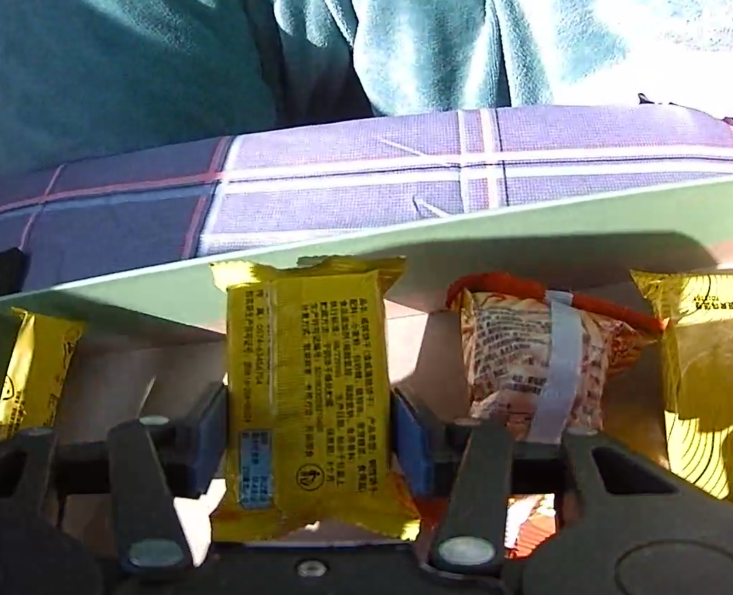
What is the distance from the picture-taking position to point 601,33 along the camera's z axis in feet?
0.850

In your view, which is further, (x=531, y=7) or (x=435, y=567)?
(x=531, y=7)

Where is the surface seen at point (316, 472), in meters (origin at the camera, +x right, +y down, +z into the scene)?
(-0.012, 0.044, 0.127)

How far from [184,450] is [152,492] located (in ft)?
0.086

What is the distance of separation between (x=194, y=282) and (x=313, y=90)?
11.61 inches

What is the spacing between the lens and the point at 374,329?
141 millimetres

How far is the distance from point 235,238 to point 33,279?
5.85 inches

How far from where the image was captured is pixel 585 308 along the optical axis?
0.546 feet

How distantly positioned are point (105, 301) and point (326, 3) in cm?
29.5

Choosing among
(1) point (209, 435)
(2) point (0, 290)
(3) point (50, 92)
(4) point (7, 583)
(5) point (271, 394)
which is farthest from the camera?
(3) point (50, 92)

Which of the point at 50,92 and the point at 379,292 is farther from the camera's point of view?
the point at 50,92

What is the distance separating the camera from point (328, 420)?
13.2cm

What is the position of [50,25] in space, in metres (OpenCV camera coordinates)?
(-0.249, -0.218, 0.325)

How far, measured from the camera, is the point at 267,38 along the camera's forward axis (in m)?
0.395

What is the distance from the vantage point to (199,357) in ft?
0.774

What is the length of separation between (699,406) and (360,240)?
0.138 meters

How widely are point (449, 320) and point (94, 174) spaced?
277mm

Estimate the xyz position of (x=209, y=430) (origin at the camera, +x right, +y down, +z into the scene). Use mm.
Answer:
(-34, 29, 109)

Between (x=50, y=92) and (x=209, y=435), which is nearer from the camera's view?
(x=209, y=435)

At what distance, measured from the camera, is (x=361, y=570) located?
0.056 m

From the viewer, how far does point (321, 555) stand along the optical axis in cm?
5.9

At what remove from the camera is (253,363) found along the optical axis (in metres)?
0.137

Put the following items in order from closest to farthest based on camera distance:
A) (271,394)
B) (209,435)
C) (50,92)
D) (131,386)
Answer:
1. (209,435)
2. (271,394)
3. (131,386)
4. (50,92)
